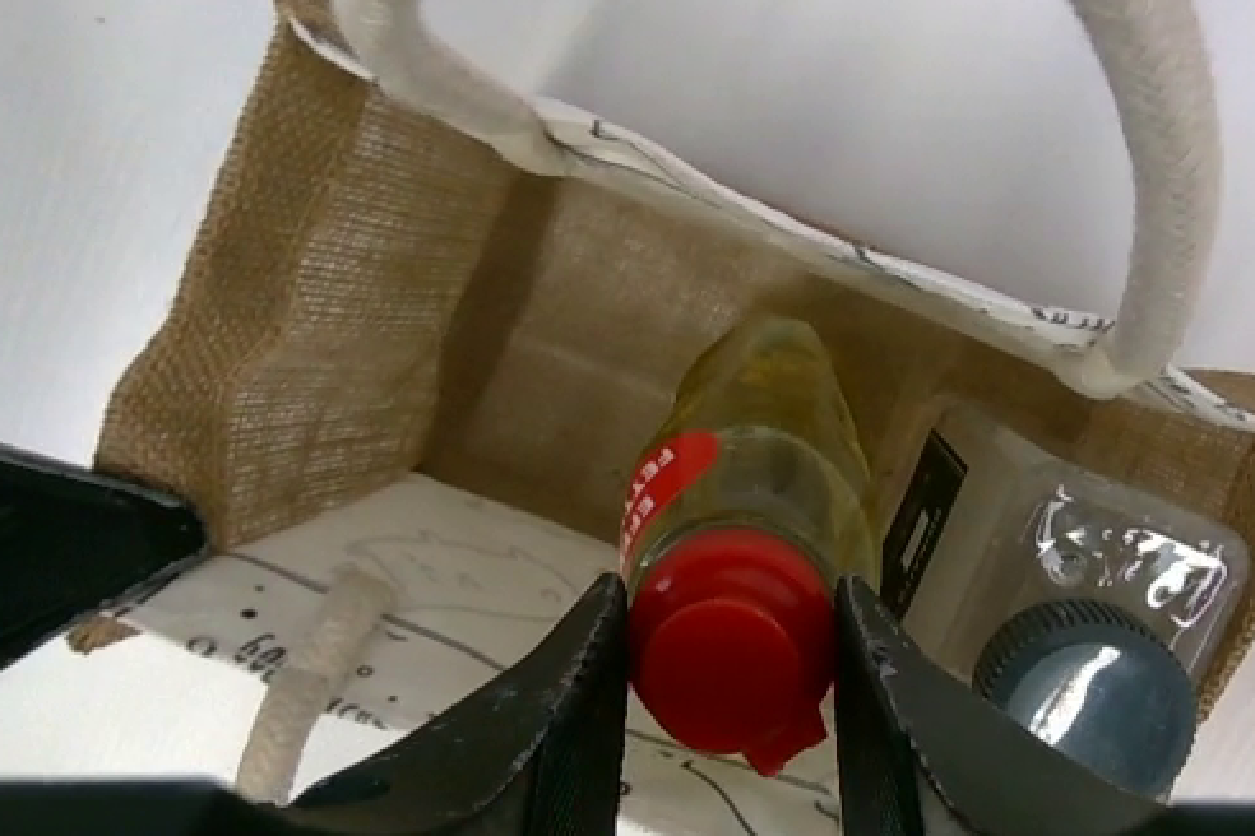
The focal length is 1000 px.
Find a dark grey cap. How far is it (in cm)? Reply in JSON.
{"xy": [1085, 694], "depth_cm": 16.0}
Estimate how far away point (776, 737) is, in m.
0.129
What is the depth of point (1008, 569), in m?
0.176
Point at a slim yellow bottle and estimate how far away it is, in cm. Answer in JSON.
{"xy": [746, 470], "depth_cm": 15.7}
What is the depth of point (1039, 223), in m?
0.322
